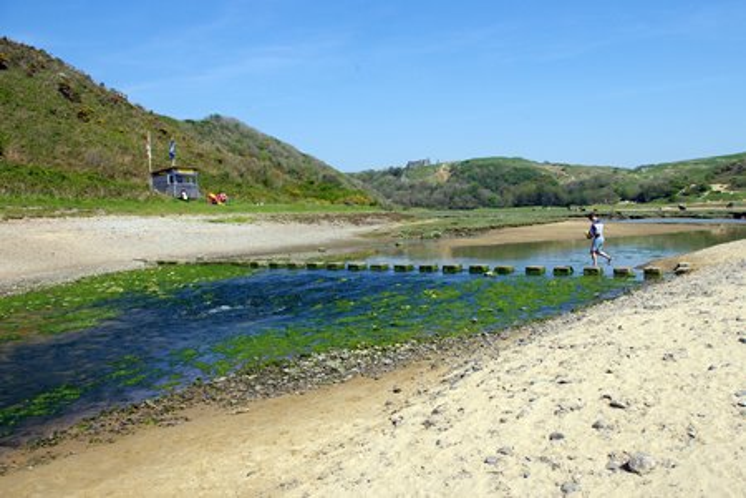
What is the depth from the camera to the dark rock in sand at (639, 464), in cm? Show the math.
Edge pixels: (623, 463), (655, 463)
Physical size across the view ≈ 31.5 cm
Size in pixels = 655 - 623 = 32 px
Focal length ≈ 580 px
Distance = focal length * physical size / size in pixels = 580 * 31.5 / 32 = 570.9 cm
